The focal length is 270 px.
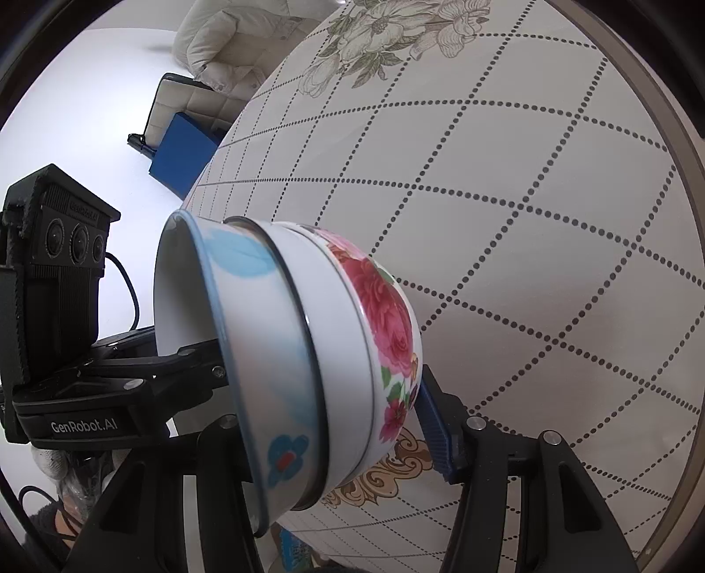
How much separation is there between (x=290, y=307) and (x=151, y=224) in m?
1.134

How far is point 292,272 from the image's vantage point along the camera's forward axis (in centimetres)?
6.7

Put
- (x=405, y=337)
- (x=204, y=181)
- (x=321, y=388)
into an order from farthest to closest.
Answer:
(x=204, y=181) > (x=405, y=337) > (x=321, y=388)

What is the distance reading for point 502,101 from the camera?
0.099m

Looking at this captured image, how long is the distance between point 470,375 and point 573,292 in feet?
0.237

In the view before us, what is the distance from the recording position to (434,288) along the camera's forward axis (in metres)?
0.147

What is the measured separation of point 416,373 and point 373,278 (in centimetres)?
3.6

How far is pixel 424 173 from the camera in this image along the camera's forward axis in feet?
0.459

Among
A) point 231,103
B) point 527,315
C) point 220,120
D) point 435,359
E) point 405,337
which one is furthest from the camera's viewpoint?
point 220,120

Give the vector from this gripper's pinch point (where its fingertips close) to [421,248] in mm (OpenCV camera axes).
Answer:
(39, -65, 20)

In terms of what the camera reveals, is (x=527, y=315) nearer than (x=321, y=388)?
No

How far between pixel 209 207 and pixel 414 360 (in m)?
0.405

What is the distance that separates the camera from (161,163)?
80.7 centimetres

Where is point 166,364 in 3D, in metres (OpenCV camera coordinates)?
(-0.064, 0.023, 0.077)

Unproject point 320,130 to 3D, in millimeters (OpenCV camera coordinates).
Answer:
(-24, -138, 190)

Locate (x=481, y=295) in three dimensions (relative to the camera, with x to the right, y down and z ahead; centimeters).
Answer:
(6.8, -0.2, 12.9)

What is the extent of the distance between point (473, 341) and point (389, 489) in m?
0.152

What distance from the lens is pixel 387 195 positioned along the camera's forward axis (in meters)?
0.159

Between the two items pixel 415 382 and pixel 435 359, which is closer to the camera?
pixel 415 382

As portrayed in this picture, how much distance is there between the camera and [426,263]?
149mm

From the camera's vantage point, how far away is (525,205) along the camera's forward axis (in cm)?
10.6

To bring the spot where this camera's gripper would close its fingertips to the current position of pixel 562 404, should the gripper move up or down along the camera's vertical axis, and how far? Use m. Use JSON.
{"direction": "down", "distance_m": 0.018}

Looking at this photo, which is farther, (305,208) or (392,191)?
(305,208)

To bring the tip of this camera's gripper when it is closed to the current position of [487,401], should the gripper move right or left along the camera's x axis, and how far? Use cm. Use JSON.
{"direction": "right", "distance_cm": 7.6}

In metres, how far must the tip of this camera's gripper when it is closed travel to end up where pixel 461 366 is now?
0.063

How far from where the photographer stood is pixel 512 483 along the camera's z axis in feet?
0.383

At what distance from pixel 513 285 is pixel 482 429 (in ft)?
0.248
